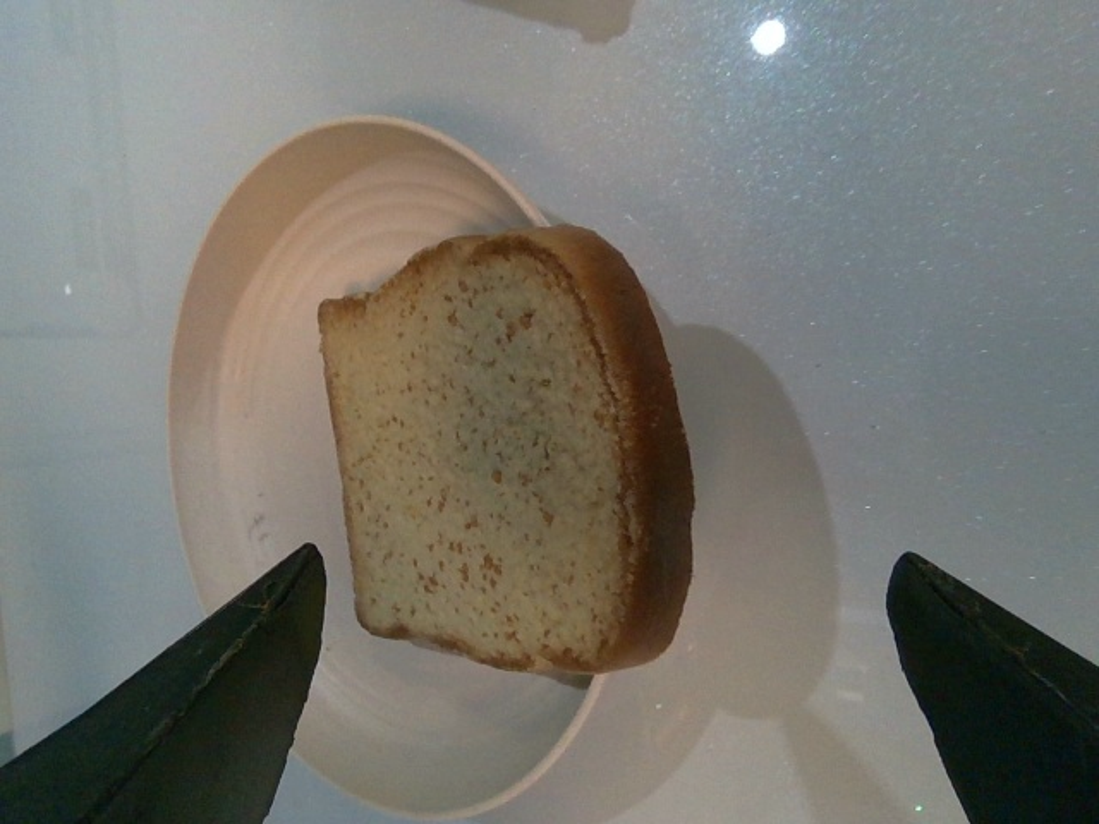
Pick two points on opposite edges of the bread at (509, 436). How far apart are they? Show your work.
True size ≈ 9.9 cm
Edges: (483, 237), (540, 670)
Size in pixels = √((540 − 483)² + (670 − 237)²) = 437 px
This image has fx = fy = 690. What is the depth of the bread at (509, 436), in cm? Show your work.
Distance from the camera = focal length × true size / size in pixels = 690 × 9.9 / 437 = 15.6 cm
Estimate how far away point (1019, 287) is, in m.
0.14
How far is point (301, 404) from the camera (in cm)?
26.6
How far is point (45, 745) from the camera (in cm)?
6.3
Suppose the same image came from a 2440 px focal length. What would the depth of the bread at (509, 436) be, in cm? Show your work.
Distance from the camera = focal length × true size / size in pixels = 2440 × 9.9 / 437 = 55.3 cm
